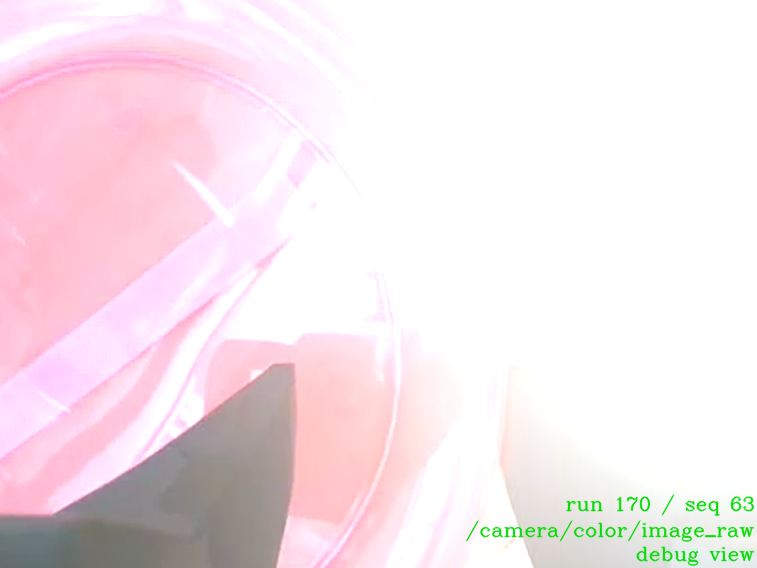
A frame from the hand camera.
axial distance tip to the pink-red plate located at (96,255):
1.2 inches
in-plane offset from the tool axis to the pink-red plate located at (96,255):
left by 2.4 inches / up by 0.6 inches
